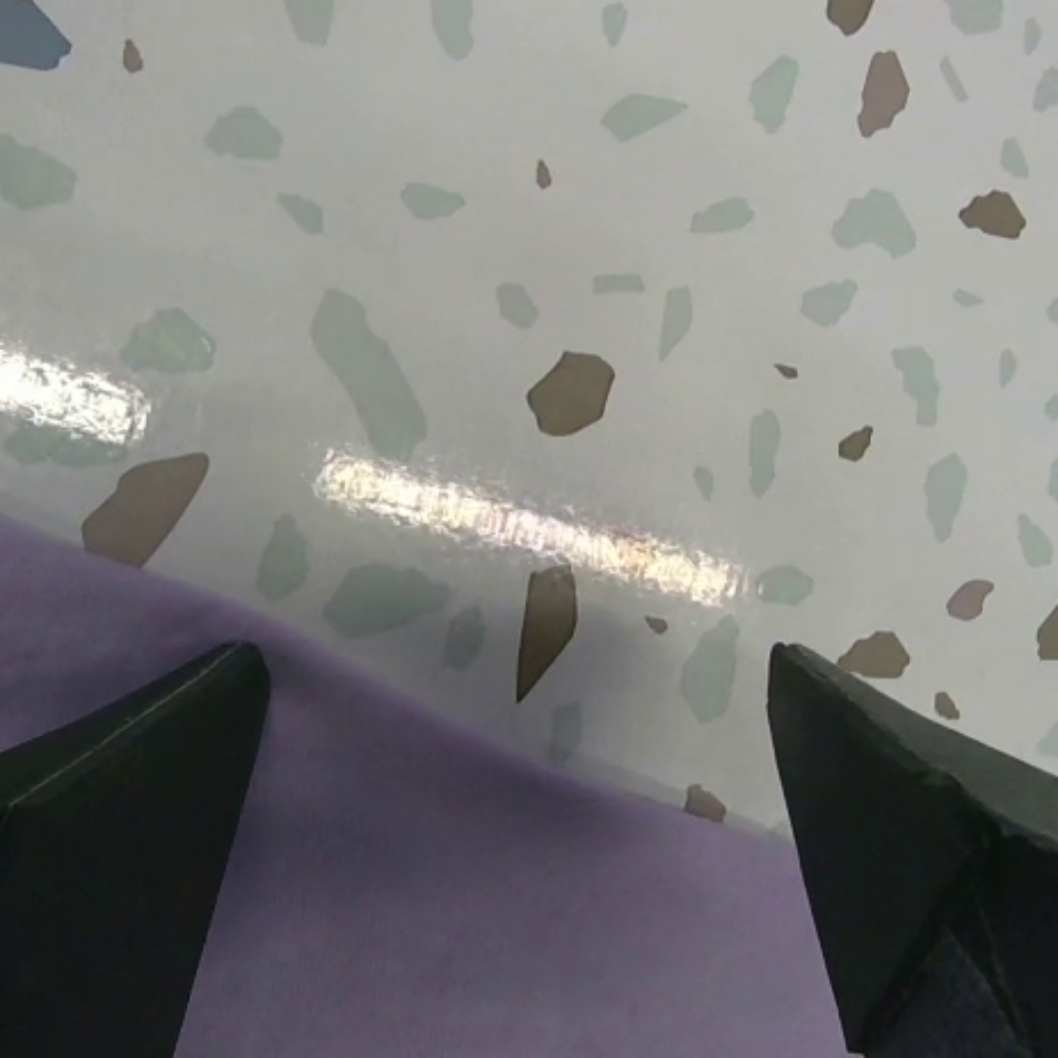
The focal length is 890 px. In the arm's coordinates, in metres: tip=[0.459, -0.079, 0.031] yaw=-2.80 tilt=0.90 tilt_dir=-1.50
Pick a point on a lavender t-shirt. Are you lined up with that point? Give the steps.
Lavender t-shirt: at (387, 899)
Spot straight below the gripper: (481, 649)
Offset right in the image ≈ -0.018 m
Offset up in the image ≈ -0.044 m
Image right, in the arm's axes = (cos(yaw), sin(yaw)) = (cos(-2.80), sin(-2.80)) = (-0.942, -0.335)
Image up, in the arm's axes = (-sin(yaw), cos(yaw)) = (0.335, -0.942)
Move = offset right * image right + offset up * image up = -0.018 * (-0.942, -0.335) + (-0.044) * (0.335, -0.942) = (0.002, 0.047) m
Goal = tip + move = (0.459, -0.079) + (0.002, 0.047) = (0.461, -0.032) m
Length of the move = sqrt(0.002^2 + 0.047^2) = 0.047 m
Lined up (within 0.02 m)? 0.047 >= 0.02, so no
